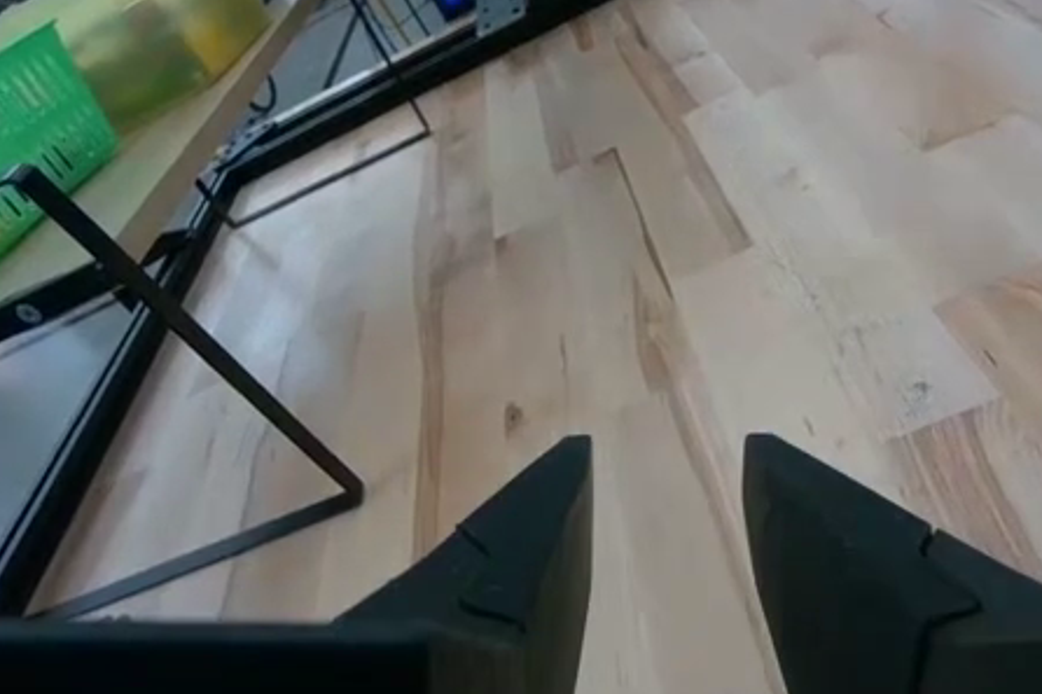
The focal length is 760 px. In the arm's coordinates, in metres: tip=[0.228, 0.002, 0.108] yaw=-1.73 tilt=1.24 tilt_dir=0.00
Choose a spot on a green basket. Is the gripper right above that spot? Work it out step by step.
Green basket: pixel (5, 115)
Where the gripper would land: below the image
Error right in the image: about -0.216 m
Error up in the image: about 0.181 m
Image right, in the arm's axes = (cos(yaw), sin(yaw)) = (cos(-1.73), sin(-1.73)) = (-0.159, -0.987)
Image up, in the arm's axes = (-sin(yaw), cos(yaw)) = (0.987, -0.159)
Move = error right * image right + error up * image up = -0.216 * (-0.159, -0.987) + 0.181 * (0.987, -0.159) = (0.213, 0.184) m
Target = tip + move = (0.228, 0.002) + (0.213, 0.184) = (0.441, 0.186) m
Distance to move = sqrt(0.213^2 + 0.184^2) = 0.281 m
Lined up (within 0.02 m)? 0.281 >= 0.02, so no
